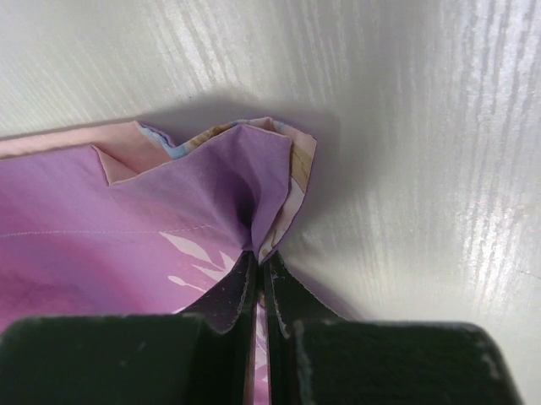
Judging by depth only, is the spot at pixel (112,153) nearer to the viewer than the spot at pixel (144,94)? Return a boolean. False
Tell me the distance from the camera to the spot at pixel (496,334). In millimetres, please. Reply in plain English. The z-distance from the camera to the spot at pixel (496,334) is 136 millimetres.
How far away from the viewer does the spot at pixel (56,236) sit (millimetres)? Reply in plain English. Relative to the camera, the spot at pixel (56,236) sits at a depth of 188 millimetres.
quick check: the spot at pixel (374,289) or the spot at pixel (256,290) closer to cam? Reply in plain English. Looking at the spot at pixel (374,289) and the spot at pixel (256,290), the camera sits closer to the spot at pixel (256,290).
